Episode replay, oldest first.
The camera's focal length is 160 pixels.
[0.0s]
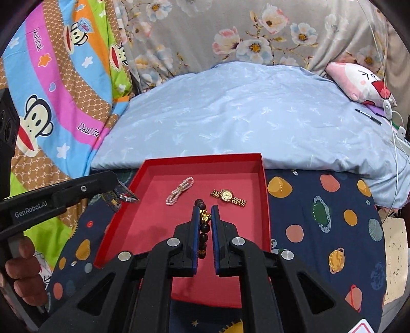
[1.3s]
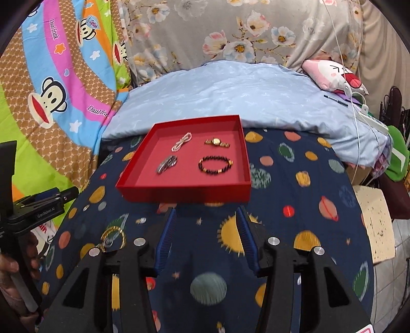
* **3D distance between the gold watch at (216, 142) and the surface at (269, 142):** 13.1 centimetres
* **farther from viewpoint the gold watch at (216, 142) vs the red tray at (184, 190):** the gold watch
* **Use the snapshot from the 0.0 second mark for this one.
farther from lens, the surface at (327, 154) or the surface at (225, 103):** the surface at (225, 103)
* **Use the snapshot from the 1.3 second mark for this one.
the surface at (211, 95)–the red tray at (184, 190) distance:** 46.6 centimetres
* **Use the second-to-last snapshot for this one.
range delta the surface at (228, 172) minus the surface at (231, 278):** 13.2 centimetres
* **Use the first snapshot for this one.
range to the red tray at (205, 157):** 29.7 centimetres
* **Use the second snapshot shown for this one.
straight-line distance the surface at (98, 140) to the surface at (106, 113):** 15.9 centimetres
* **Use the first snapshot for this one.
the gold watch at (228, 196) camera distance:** 26.4 centimetres
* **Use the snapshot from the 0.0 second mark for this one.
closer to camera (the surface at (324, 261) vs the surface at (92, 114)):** the surface at (324, 261)
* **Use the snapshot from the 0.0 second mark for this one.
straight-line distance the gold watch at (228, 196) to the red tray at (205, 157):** 8.5 centimetres
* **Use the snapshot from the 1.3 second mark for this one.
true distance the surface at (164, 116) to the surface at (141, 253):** 47.8 centimetres
